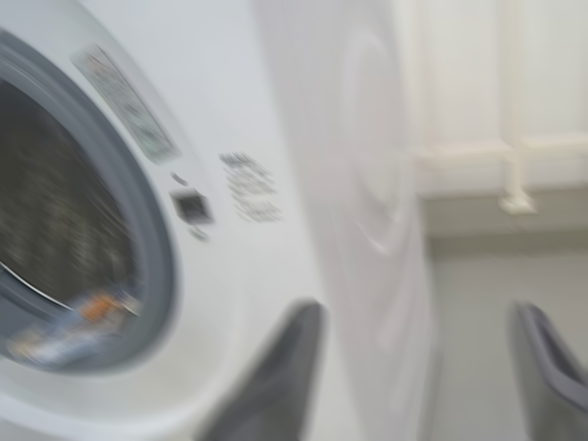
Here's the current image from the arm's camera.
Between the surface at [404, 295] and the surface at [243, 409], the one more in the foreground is the surface at [243, 409].
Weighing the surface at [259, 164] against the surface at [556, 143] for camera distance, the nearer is the surface at [259, 164].
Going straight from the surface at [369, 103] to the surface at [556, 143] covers 32.6 inches.
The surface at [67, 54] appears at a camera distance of 14.9 inches.
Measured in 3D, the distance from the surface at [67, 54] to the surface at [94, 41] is 1.0 inches.
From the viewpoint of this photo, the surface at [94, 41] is 14.4 inches away.
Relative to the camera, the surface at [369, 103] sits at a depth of 20.1 inches.
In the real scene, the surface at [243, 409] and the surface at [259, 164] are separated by 10.5 inches, point to point.
